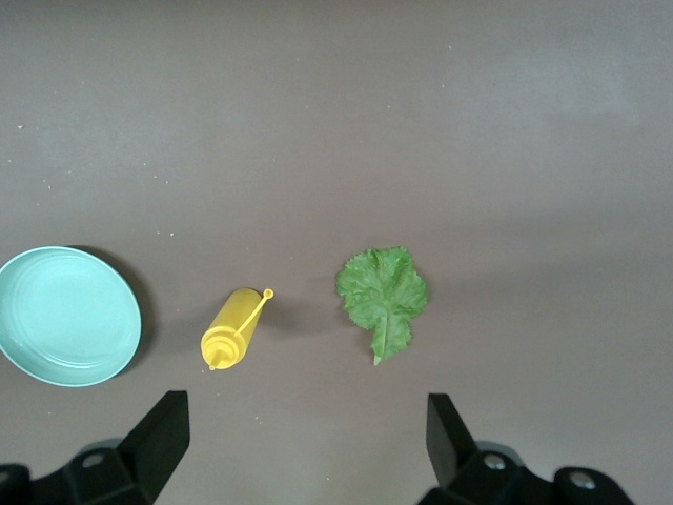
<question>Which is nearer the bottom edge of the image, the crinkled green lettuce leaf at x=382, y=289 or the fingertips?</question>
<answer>the fingertips</answer>
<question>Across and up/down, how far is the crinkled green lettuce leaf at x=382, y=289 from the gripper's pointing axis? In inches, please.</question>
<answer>right 2.9 inches and down 1.4 inches</answer>
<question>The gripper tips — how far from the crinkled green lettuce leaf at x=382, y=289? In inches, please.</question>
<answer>around 15.7 inches</answer>
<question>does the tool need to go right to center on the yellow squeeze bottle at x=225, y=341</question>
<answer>no</answer>
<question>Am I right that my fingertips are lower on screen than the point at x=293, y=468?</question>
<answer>no</answer>
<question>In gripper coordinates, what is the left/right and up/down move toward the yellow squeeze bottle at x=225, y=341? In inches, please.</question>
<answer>left 4.1 inches and down 2.3 inches</answer>
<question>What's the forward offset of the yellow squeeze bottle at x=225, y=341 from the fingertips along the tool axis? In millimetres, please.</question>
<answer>around 251 millimetres</answer>
